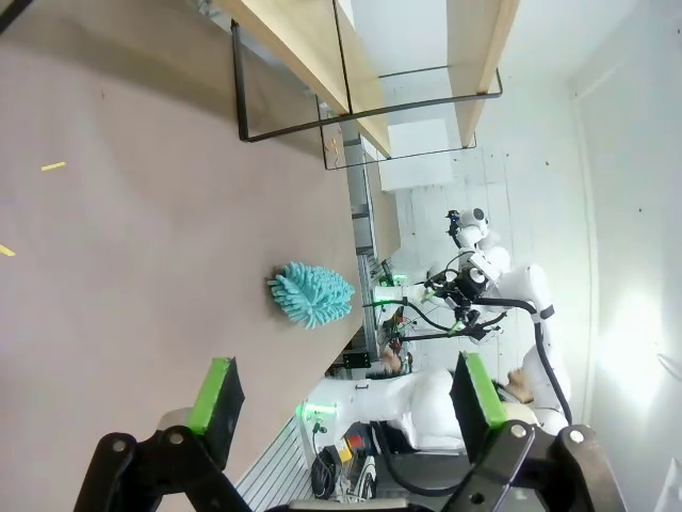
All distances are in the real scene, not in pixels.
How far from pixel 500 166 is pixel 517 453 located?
288.3 centimetres

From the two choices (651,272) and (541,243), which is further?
(541,243)

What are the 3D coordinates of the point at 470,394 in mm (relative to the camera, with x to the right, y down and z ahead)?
(43, 44, 118)

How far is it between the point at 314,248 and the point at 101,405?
1.827 feet

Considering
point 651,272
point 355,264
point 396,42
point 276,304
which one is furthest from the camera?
point 396,42

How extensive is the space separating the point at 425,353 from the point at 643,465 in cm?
185.4

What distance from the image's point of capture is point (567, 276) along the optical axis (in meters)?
2.575

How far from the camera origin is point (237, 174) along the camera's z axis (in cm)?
50.1

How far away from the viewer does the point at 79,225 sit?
0.828 feet

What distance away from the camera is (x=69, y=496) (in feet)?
0.639

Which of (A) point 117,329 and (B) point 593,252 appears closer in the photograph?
(A) point 117,329

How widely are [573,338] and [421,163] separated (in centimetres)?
180.3

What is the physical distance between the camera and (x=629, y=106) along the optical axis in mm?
1720

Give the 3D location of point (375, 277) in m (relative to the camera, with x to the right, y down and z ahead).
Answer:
(0.191, 0.089, 2.127)

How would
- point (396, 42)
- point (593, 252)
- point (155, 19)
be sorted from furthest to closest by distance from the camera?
point (593, 252)
point (396, 42)
point (155, 19)

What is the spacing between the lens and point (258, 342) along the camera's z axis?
514 millimetres

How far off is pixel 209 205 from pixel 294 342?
290mm

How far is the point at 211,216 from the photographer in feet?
1.436

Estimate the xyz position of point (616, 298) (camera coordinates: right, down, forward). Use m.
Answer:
(1.916, 0.253, 2.207)

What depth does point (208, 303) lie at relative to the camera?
41.4cm

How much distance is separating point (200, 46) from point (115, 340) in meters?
0.370

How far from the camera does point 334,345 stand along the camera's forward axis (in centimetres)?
82.0

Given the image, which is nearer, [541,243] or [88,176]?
[88,176]
